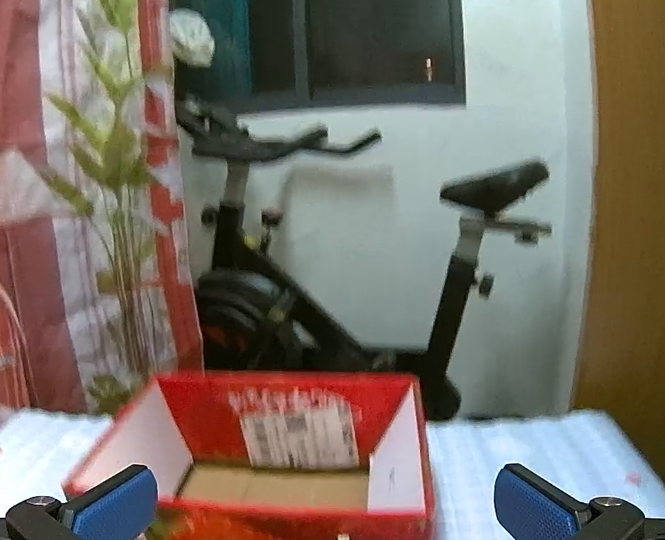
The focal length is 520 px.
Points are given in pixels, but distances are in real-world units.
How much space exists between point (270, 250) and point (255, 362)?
0.38 m

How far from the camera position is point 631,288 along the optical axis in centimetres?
70.1

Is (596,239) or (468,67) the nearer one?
(596,239)

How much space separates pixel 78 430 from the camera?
69.0cm

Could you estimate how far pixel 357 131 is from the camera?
55.79 inches

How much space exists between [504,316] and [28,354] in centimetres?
116.5

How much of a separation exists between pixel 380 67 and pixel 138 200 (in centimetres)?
83.4

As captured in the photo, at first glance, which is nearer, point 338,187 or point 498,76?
point 498,76

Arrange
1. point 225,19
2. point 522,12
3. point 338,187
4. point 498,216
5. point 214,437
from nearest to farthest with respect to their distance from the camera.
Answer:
point 214,437, point 498,216, point 522,12, point 338,187, point 225,19

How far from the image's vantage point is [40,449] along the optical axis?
2.076 ft

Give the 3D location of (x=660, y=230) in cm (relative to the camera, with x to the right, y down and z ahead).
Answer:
(48.7, -7.6, 66.6)

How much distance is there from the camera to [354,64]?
149.8 centimetres

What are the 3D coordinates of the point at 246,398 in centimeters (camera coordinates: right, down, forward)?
(-9.7, 14.3, 56.6)

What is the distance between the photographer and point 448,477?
0.56m

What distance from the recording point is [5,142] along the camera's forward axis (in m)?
0.71

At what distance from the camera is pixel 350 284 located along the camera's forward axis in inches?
59.01

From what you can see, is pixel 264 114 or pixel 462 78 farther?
pixel 264 114

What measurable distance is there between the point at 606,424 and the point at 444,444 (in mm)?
248

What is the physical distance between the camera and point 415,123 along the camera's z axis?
1363mm

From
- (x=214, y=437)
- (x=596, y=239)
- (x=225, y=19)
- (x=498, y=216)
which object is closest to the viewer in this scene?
(x=214, y=437)

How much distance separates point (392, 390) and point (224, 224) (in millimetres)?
844

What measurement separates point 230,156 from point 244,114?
63.3cm

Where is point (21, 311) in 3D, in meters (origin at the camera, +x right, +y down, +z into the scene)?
(-0.525, 0.053, 0.766)
